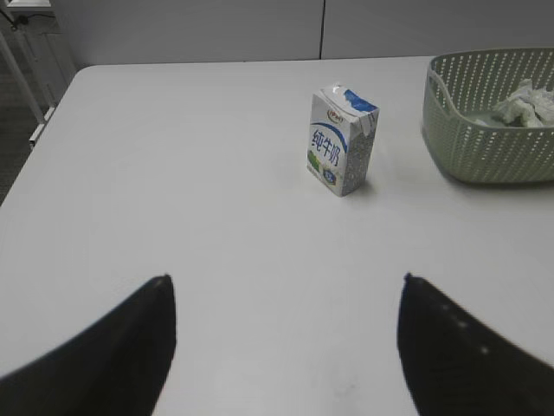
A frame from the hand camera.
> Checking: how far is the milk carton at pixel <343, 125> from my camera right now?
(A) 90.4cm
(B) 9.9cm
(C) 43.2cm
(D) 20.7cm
(C) 43.2cm
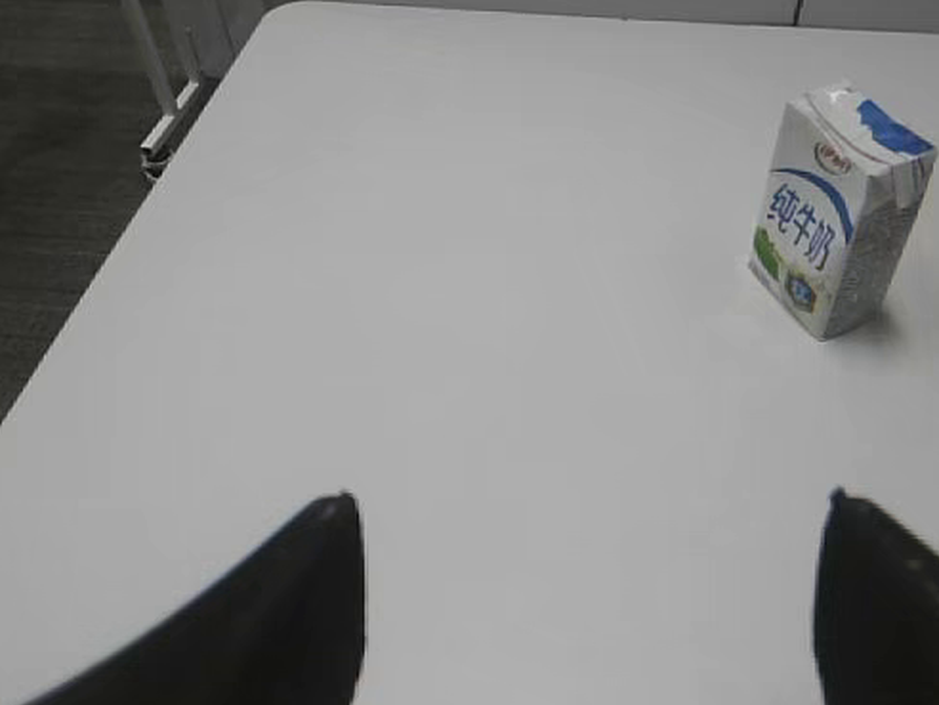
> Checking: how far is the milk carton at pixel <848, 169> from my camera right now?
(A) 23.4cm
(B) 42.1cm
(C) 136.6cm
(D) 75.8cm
(B) 42.1cm
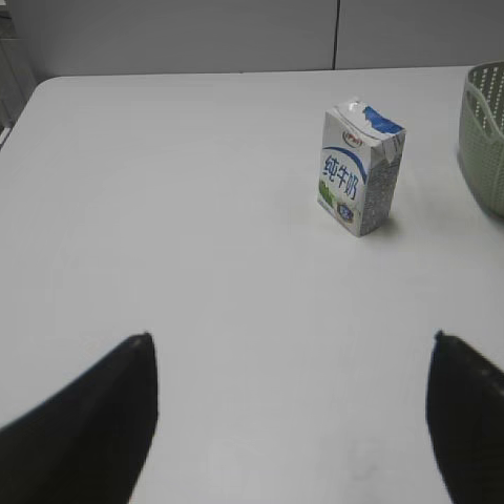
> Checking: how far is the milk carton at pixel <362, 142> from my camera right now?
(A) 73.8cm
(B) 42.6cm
(B) 42.6cm
